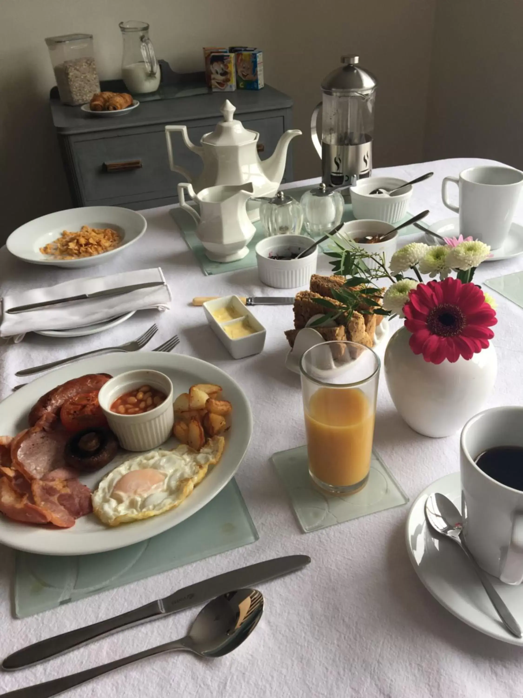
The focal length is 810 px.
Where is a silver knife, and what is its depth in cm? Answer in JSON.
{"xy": [86, 295], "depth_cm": 99.2}
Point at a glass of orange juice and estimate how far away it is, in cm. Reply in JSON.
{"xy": [339, 414], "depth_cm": 73.6}
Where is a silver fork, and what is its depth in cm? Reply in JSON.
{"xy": [162, 347], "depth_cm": 93.3}
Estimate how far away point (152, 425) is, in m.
0.788
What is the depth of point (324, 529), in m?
0.733
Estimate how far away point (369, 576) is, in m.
0.700
